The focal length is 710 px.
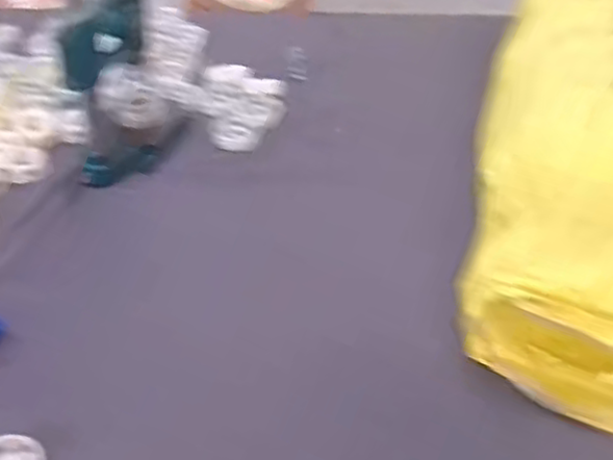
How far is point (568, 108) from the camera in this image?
93.0 centimetres

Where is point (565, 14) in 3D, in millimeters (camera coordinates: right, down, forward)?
(349, -294, 1064)

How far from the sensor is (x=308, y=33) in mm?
1285

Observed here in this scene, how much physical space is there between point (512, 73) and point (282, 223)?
0.383m

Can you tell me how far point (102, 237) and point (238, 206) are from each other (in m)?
0.187

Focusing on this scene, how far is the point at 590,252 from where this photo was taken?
2.300 ft

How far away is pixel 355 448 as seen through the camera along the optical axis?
2.572 feet

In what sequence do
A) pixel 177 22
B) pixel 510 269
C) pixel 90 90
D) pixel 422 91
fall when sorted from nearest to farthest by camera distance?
pixel 510 269, pixel 90 90, pixel 422 91, pixel 177 22

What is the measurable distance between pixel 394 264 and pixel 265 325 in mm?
179

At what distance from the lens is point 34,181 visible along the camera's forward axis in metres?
0.919

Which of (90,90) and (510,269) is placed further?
(90,90)

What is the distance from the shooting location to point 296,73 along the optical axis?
3.791 feet

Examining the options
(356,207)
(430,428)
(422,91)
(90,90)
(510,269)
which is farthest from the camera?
(422,91)

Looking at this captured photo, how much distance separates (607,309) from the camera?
65.2 centimetres

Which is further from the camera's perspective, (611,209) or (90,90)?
(90,90)

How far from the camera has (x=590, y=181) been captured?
84.8cm

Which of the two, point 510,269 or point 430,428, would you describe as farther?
point 430,428

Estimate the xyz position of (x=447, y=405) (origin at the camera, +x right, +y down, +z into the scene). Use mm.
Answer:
(151, 193, 795)

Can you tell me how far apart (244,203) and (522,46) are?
455 millimetres

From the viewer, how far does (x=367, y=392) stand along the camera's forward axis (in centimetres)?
81.3

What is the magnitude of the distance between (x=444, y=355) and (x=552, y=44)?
468 millimetres

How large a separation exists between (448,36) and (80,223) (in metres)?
0.760

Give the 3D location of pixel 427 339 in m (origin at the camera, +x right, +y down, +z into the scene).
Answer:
(0.137, 0.128, 0.842)
